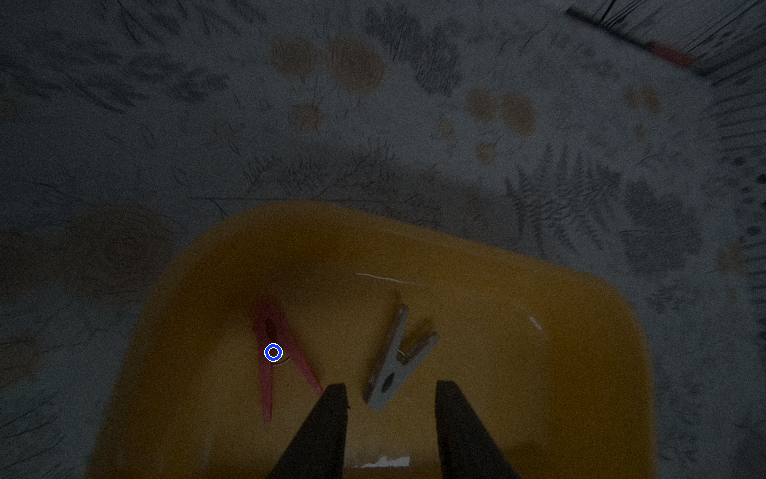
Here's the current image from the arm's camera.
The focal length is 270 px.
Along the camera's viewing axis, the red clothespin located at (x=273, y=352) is 0.14 metres out.
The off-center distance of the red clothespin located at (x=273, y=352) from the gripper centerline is 0.06 metres to the left.
